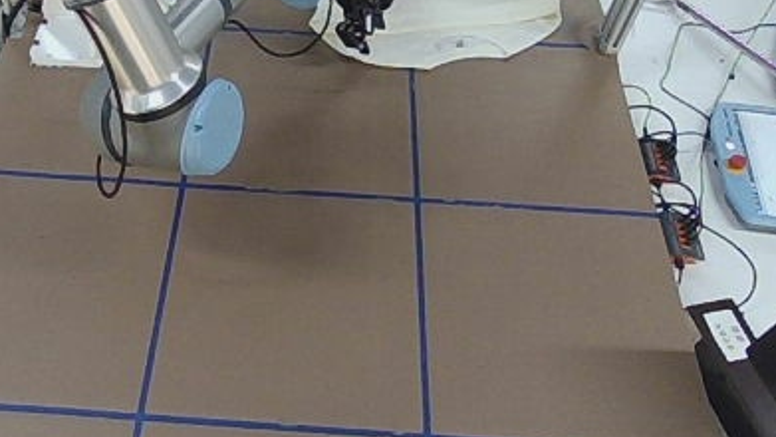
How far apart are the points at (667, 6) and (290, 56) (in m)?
0.91
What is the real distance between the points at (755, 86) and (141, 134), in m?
1.35
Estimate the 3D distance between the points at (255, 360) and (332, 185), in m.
0.34
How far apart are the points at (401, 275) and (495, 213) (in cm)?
20.5
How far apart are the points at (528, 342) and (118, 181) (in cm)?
71.3
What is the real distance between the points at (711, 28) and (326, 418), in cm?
128.2
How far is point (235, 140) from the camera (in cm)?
91.0
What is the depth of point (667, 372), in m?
1.06
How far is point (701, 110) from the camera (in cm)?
148.5
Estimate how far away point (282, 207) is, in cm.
122.6
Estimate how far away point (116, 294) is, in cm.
113.1
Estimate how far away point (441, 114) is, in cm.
135.0
